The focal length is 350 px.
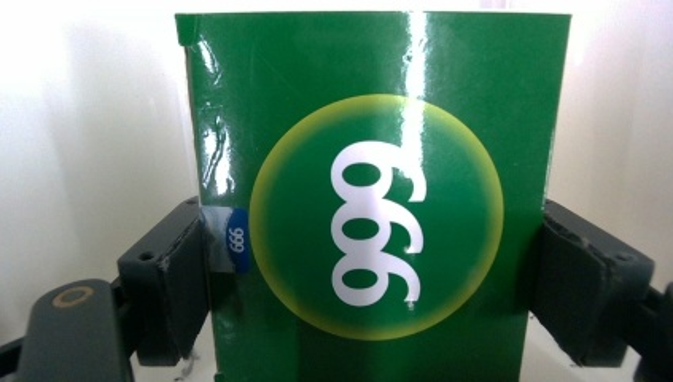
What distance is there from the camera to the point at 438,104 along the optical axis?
71 millimetres

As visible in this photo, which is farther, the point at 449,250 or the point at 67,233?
the point at 67,233

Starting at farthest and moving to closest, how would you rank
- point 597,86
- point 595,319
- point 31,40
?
point 597,86
point 31,40
point 595,319

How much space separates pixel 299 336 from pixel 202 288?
25 millimetres

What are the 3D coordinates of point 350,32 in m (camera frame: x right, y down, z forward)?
(0.003, -0.031, 0.068)

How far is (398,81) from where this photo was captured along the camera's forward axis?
2.74 inches

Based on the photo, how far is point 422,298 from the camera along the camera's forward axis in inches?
3.10

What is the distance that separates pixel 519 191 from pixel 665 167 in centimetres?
17.4

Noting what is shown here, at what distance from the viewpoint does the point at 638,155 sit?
18.1cm

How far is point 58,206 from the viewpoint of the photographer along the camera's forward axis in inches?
6.52

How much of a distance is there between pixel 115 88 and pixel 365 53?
0.140m

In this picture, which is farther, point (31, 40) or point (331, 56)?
point (31, 40)

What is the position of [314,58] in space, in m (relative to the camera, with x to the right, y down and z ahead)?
(-0.004, -0.026, 0.069)

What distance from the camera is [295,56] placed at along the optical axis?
6.9 centimetres

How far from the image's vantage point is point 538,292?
8.0cm

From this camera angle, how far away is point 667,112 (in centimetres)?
17.7

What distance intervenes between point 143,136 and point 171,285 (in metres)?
0.121

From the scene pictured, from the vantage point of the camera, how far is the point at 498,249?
0.078m

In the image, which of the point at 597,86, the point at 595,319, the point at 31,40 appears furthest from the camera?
the point at 597,86

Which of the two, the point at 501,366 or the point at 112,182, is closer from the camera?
the point at 501,366

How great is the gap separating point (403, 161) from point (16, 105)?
182mm

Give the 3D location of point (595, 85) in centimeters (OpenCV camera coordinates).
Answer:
(13.0, -5.3, 17.2)

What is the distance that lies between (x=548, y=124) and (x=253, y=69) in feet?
0.204
